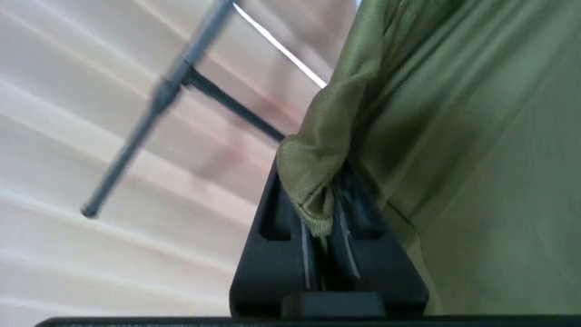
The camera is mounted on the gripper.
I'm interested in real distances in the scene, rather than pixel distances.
Straight-line distance, the spot at pixel (42, 100) to the spot at pixel (64, 101): 0.034 meters.
The direct distance between the spot at pixel (102, 109) and the spot at pixel (135, 25) works out to 0.176 meters.
The actual distance between the spot at pixel (159, 310) and the spot at pixel (49, 183) is close to 0.524 meters.
From the viewpoint of this photo, the spot at pixel (164, 183) is 0.716 meters away.
Of the spot at pixel (49, 183) and the spot at pixel (42, 100), the camera is closer to the spot at pixel (42, 100).
Comparing how far the spot at pixel (102, 109) and the spot at pixel (159, 310) are from the camera, the nearer is the spot at pixel (102, 109).
Relative to the camera, the spot at pixel (64, 101) sits at a depth of 0.560 meters.
